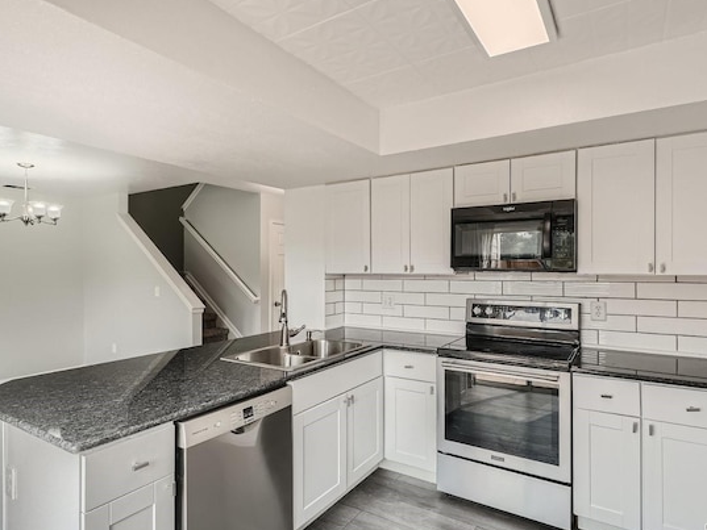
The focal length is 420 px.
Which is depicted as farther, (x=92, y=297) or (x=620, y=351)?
(x=92, y=297)

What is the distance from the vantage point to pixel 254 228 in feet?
19.0

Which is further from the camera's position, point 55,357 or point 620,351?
point 55,357

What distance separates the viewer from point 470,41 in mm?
1807

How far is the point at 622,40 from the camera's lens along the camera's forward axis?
178cm

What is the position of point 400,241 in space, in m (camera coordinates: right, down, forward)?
(0.36, -0.18, 3.14)

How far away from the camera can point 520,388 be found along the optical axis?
2.32 meters

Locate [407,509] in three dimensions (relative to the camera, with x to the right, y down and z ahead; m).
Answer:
(0.32, 1.44, 2.50)

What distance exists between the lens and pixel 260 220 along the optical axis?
5.71 metres

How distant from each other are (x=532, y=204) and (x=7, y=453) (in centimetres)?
277

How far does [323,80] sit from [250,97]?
502 millimetres

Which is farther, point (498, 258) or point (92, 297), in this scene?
point (92, 297)

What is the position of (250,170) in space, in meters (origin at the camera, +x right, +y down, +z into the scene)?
(-0.74, -0.68, 3.07)

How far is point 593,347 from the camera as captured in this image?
103 inches

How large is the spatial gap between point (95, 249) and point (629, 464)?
617 cm

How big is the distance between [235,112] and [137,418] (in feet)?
4.33

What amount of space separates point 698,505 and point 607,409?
530 mm

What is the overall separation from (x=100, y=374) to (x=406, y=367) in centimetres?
173

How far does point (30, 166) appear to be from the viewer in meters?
3.97

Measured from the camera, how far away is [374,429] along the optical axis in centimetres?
279

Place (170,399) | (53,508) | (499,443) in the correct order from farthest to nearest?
(499,443) > (170,399) > (53,508)

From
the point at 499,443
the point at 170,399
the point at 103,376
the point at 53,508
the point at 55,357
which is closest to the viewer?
the point at 53,508

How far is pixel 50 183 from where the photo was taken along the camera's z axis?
4.81 m
